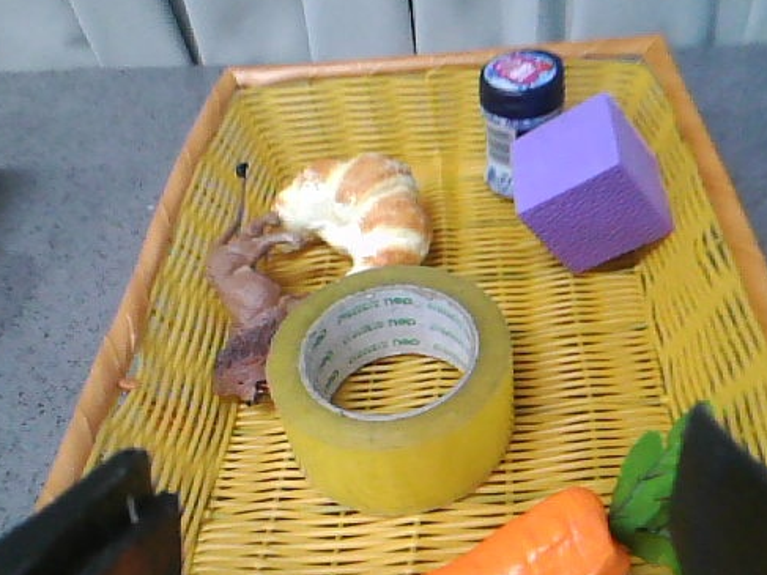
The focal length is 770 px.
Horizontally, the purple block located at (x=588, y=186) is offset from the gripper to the right.
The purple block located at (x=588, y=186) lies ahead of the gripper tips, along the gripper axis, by 11 in.
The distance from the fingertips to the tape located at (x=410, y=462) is 8 in.
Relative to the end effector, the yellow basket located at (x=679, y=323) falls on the right.
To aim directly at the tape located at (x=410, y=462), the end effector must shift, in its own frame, down.
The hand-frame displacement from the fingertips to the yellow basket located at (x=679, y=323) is 5 in right, 3 in down and 10 in forward.
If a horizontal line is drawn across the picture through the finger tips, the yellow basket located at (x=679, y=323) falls above it.
